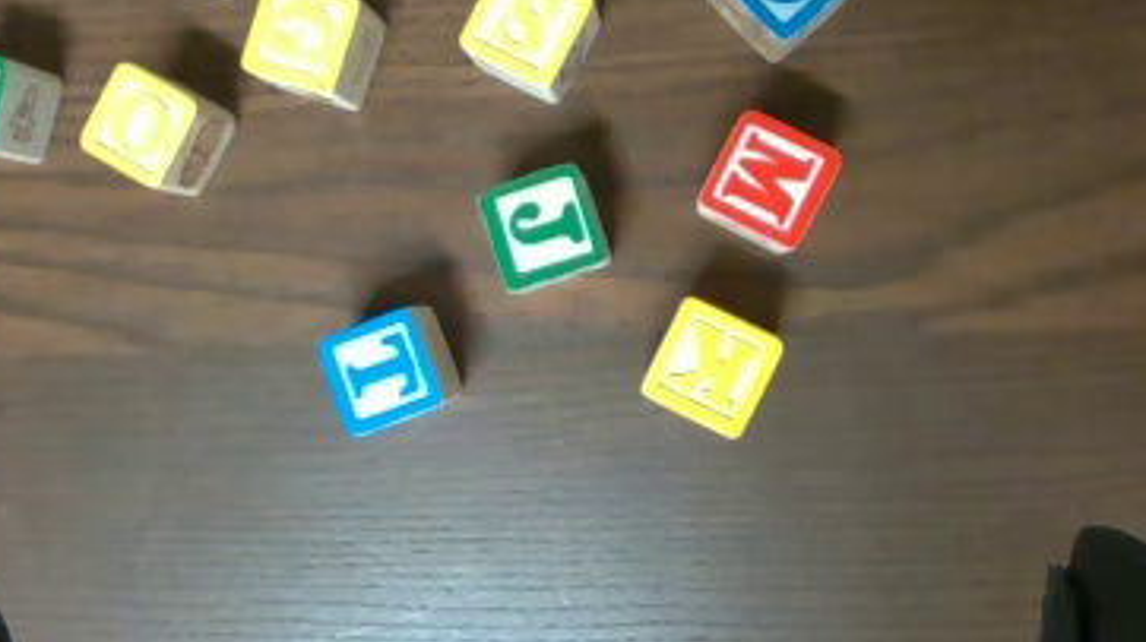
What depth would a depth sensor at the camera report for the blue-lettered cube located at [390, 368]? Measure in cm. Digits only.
29.6
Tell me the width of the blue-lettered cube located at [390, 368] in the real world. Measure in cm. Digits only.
3.5
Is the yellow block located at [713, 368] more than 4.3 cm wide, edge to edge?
Nope.
